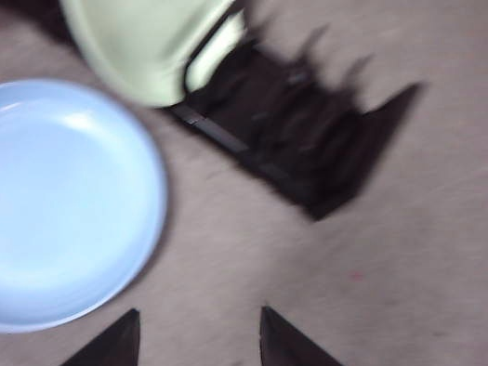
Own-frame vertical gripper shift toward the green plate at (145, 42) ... up
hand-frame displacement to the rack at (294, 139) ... 8.8 cm right / 0.2 cm up / 28.6 cm forward
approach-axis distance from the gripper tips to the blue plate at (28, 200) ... 22.6 cm
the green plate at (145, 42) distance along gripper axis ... 27.9 cm
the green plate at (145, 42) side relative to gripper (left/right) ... left
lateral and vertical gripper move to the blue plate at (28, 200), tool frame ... 14.1 cm left / 3.7 cm down
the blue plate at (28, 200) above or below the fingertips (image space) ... above
